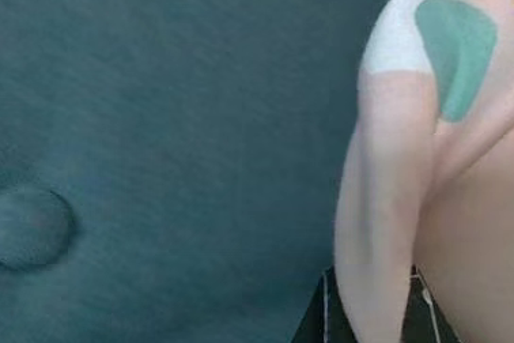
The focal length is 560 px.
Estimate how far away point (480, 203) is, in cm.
10.5
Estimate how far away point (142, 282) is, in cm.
14.8
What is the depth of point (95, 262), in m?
0.14
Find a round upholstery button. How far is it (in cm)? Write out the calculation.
Position in the image: (26, 226)
Edge pixels: (21, 183), (33, 267)
Size in pixels = √((33 - 21)² + (267 - 183)²) = 85 px
Actual size ≈ 2.1 cm
Depth = focal length × actual size / size in pixels = 560 × 2.1 / 85 = 13.8 cm
